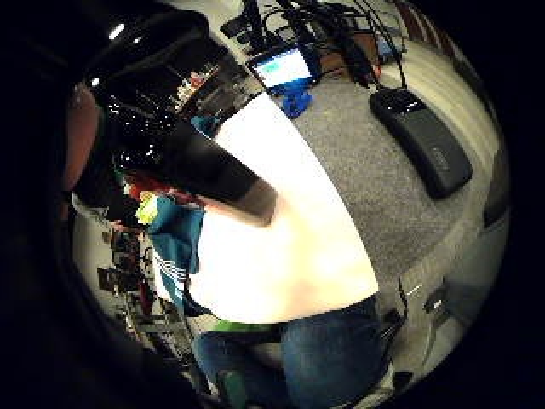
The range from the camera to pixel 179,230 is 9 in.
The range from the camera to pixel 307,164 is 6 in.
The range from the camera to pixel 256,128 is 9 in.
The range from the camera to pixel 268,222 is 6 in.
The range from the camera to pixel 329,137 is 6 in.
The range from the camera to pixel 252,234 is 6 in.
